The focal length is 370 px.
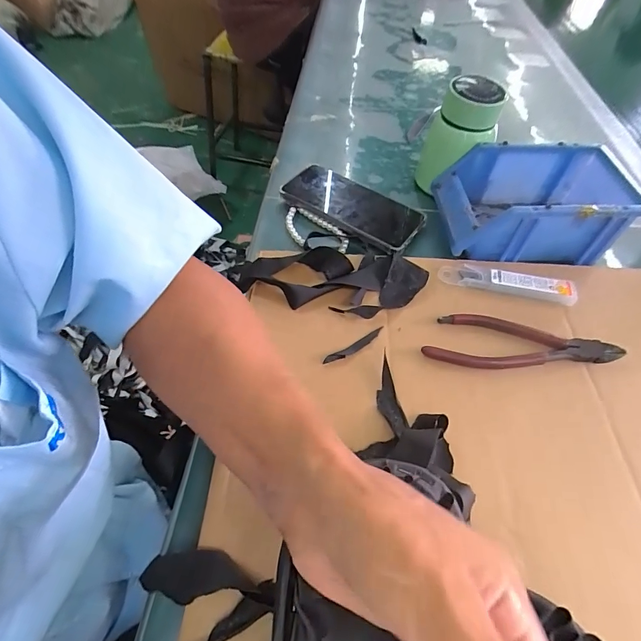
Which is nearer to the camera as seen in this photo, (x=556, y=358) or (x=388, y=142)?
(x=556, y=358)

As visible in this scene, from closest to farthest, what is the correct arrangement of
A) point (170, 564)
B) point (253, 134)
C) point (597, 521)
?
point (170, 564)
point (597, 521)
point (253, 134)

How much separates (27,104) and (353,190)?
0.36 meters

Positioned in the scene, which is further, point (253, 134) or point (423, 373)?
point (253, 134)

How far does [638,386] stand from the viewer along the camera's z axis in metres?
0.32

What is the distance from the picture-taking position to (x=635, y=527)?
0.26m

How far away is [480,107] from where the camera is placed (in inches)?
15.71

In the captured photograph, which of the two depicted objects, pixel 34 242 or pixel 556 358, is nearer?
pixel 34 242

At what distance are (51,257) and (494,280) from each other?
0.35 meters

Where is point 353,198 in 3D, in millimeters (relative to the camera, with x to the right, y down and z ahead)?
(39, -145, 446)

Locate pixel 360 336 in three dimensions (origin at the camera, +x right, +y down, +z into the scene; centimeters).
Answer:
(3.5, 1.4, 33.3)

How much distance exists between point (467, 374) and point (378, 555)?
0.21 metres

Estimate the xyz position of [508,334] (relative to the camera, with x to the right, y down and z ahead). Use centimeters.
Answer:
(16.9, 1.3, 33.7)

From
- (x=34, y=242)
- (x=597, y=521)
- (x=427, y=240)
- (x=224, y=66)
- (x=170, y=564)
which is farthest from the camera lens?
(x=224, y=66)

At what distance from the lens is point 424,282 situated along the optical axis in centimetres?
36.3

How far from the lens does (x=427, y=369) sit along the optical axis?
1.039 ft

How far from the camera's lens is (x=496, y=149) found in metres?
0.42

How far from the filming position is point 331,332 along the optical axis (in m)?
0.34

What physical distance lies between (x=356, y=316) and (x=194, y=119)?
258.0 centimetres

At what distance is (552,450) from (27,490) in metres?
0.34

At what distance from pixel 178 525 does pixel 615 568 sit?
288 millimetres

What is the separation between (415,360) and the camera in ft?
1.05

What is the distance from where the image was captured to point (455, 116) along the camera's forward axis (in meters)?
0.41
